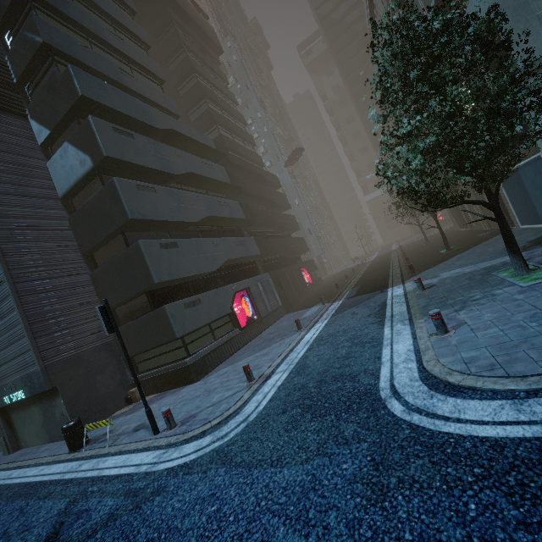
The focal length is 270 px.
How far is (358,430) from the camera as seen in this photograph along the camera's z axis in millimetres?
4211

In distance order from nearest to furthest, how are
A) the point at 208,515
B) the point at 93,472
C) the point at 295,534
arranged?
the point at 295,534 < the point at 208,515 < the point at 93,472

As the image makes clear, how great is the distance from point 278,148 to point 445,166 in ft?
155

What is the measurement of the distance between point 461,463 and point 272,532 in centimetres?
225

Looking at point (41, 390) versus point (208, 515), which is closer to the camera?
point (208, 515)

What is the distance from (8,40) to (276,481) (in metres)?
23.1

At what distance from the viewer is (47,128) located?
13211mm

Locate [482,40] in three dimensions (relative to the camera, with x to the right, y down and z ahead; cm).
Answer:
(527, -576, 676)

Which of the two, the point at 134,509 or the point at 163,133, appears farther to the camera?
the point at 163,133

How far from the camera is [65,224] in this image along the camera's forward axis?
1326 centimetres

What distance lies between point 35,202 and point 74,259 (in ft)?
9.84

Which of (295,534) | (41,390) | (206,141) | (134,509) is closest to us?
(295,534)

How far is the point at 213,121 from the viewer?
90.3ft

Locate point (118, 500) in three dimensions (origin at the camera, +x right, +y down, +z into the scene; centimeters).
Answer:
(-285, 430, 509)

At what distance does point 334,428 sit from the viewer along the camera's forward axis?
4496 millimetres

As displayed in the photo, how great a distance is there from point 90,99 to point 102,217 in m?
5.39

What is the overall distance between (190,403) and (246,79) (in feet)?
192

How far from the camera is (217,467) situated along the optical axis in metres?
4.79

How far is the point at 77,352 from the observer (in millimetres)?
11633

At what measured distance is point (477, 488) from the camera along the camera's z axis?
104 inches

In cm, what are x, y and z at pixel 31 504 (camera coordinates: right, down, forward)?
(-572, 558, 648)

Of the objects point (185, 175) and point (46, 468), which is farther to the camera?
point (185, 175)

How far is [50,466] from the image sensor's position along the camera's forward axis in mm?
8773
